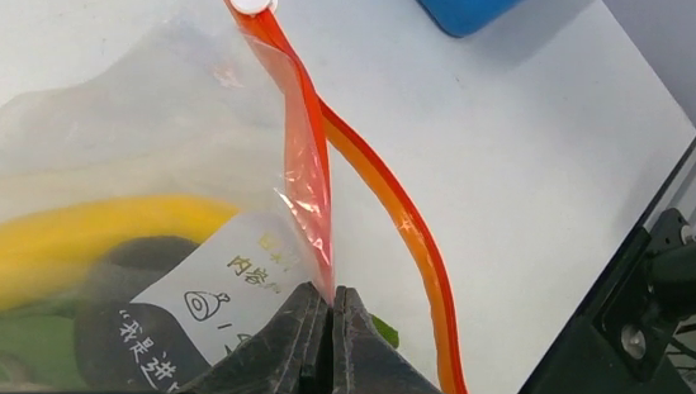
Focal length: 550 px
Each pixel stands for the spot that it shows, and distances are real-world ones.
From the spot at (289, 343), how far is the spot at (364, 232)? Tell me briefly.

Just about 28.6cm.

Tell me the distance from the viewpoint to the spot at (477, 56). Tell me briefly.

Approximately 51.5cm.

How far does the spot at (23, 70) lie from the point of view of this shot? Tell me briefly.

Depth: 31.8cm.

